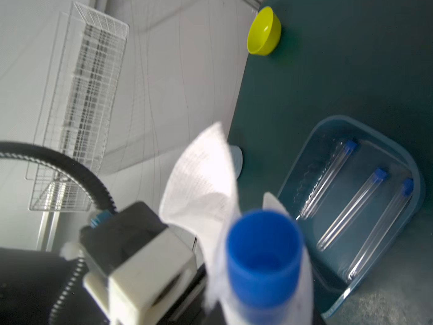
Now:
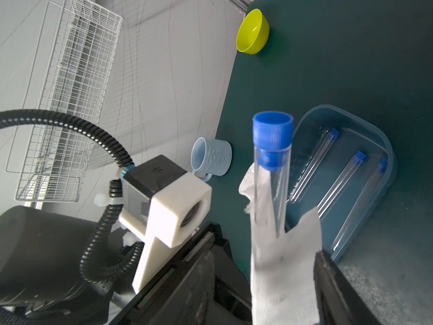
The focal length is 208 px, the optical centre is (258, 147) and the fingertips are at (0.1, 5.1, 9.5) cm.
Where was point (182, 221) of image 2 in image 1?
[153, 301]
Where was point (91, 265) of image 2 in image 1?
[61, 323]
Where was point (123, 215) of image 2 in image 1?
[88, 280]
